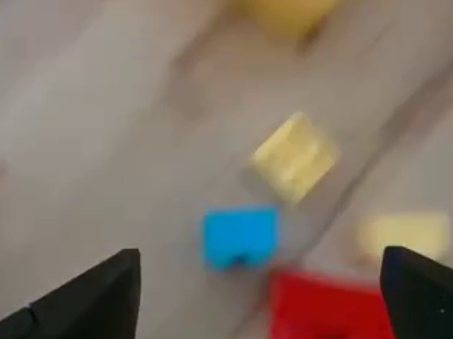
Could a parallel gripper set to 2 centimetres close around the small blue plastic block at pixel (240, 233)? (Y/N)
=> N
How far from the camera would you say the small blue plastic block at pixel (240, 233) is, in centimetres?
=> 20.6 centimetres
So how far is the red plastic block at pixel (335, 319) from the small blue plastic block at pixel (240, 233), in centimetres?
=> 5.6 centimetres
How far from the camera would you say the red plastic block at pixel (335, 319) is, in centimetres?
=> 20.3 centimetres
